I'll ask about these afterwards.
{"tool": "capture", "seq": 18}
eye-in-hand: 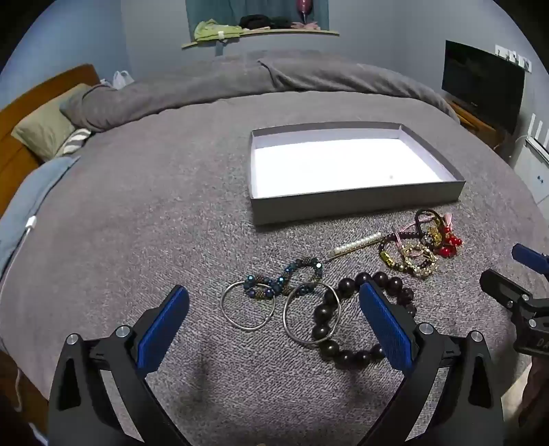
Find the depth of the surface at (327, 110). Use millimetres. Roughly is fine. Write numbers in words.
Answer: Four hundred seventy millimetres
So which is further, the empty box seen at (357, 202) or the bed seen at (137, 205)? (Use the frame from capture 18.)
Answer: The bed
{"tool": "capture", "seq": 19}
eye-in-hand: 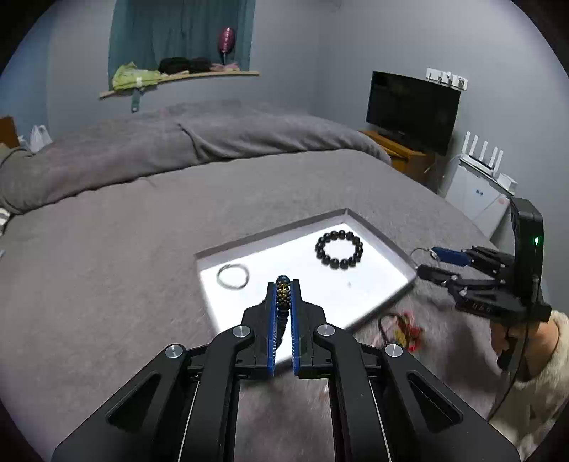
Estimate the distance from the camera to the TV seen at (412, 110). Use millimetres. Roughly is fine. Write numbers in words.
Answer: One thousand seventy-nine millimetres
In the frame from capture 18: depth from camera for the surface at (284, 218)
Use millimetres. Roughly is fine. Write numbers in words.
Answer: Two hundred fifteen millimetres
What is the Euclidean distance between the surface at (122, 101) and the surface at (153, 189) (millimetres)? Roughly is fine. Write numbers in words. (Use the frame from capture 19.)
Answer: One thousand seven hundred eighty-two millimetres
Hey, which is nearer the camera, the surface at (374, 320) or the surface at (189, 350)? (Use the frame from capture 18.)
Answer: The surface at (374, 320)
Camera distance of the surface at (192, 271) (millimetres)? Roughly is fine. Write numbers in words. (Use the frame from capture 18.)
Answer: One hundred ninety-three millimetres
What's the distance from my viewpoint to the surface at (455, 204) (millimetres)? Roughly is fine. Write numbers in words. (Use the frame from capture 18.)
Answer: Two hundred fifteen millimetres
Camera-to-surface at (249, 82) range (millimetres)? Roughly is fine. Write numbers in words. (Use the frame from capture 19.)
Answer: One thousand eight hundred forty-six millimetres
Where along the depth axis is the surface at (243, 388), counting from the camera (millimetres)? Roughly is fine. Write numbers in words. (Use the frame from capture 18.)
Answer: One hundred twenty-two millimetres
